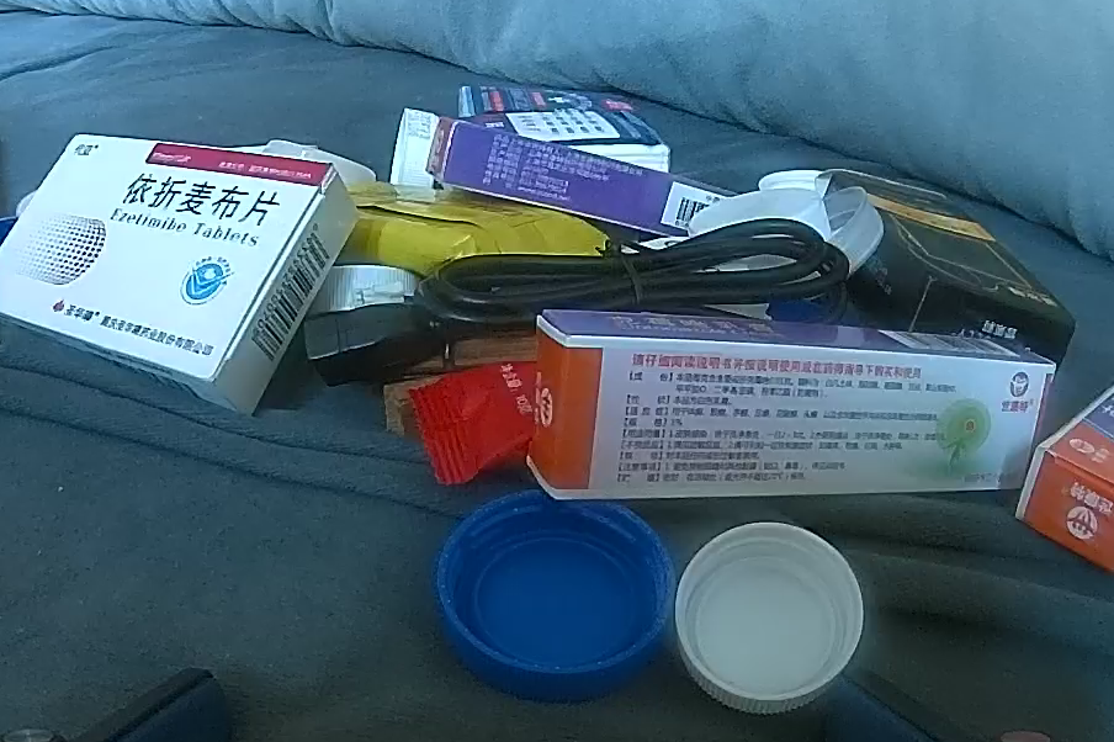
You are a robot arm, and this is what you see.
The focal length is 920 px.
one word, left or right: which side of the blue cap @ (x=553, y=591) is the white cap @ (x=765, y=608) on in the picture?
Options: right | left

right

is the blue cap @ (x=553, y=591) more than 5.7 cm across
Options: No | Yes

No

